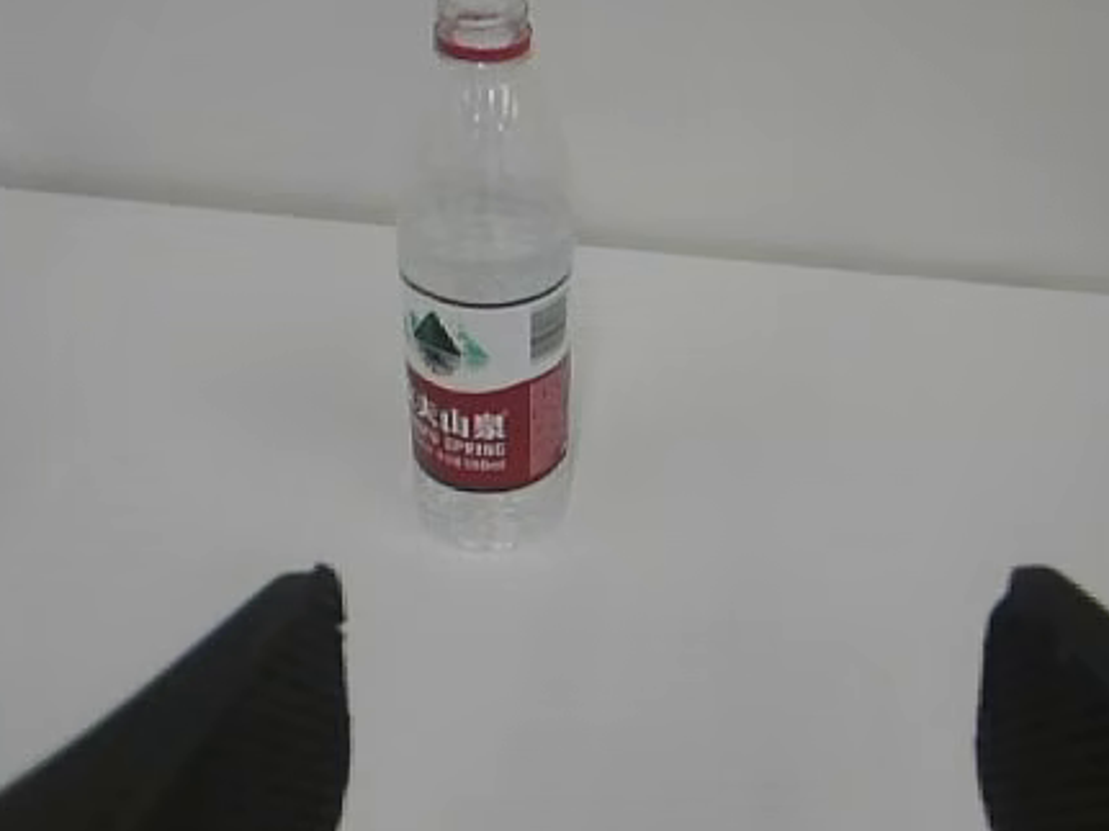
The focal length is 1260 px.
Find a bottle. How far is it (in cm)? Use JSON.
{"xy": [485, 225], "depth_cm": 43.1}
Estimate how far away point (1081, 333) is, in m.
0.68
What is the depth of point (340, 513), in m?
0.53
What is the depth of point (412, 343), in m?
0.46
